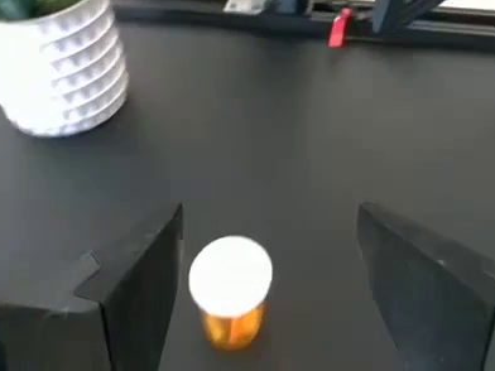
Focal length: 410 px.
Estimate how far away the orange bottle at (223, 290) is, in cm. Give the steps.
Physical span: about 4.2 cm
Opposite edges: (189, 282), (264, 300)
Span in the image = sqrt((264 - 189)^2 + (300 - 282)^2) = 77 px
Distance from the camera = focal length * physical span / span in the image = 410 * 4.2 / 77 = 22.4 cm
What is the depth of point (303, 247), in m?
0.32
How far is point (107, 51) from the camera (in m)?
0.39
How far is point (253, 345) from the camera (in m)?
0.27
